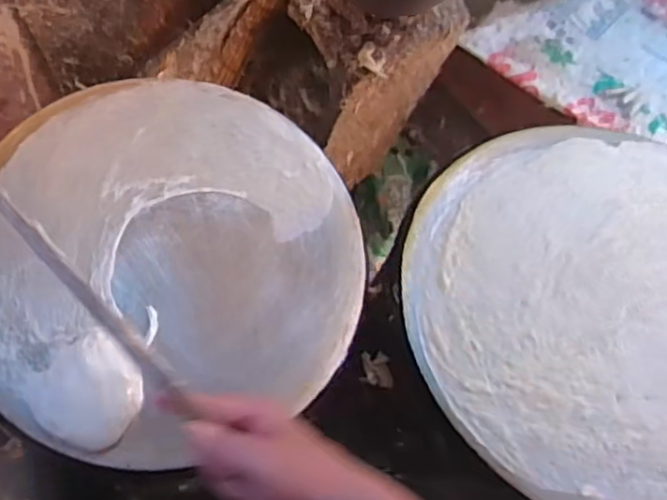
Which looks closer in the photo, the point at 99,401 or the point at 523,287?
the point at 99,401

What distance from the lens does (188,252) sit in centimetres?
58.2

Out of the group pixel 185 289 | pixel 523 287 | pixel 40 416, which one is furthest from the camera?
pixel 523 287

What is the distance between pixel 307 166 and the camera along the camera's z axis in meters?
0.653

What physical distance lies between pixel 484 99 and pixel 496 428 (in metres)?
0.568

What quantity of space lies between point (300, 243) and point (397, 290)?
98mm

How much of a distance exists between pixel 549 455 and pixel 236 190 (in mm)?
340

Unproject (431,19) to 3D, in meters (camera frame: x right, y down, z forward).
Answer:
(0.109, -0.278, 0.824)

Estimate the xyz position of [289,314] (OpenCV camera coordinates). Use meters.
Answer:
(-0.043, 0.055, 0.581)

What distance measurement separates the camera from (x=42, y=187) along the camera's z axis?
0.572 meters

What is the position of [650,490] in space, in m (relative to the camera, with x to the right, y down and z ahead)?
(0.236, 0.185, 0.592)

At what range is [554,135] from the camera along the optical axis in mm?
734

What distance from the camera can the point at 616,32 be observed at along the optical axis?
98.2 centimetres

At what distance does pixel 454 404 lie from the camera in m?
0.592

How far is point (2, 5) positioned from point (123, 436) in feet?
1.787

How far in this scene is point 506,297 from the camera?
626mm

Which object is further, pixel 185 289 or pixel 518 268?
pixel 518 268

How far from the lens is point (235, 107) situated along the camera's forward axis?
0.668 m

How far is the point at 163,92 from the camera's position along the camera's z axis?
0.658m

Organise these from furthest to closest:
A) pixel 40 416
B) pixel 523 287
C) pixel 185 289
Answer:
pixel 523 287 → pixel 185 289 → pixel 40 416

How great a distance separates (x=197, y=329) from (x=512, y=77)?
1.950ft

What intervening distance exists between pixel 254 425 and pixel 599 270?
35.3 centimetres

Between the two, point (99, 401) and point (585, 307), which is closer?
point (99, 401)
